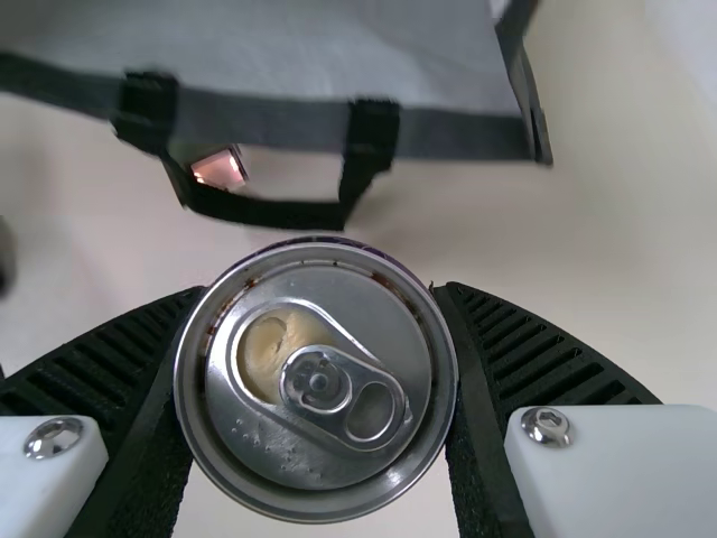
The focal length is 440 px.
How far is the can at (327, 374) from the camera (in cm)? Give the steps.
Actual size ≈ 5.5 cm
Opposite edges: (189, 444), (442, 318)
Apparent size = √((442 - 189)² + (444 - 318)²) = 283 px
Distance from the camera = focal length · actual size / apparent size = 440 · 5.5 / 283 = 8.6 cm
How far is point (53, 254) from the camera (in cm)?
33.2
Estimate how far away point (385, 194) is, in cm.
35.3
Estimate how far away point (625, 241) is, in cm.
35.3
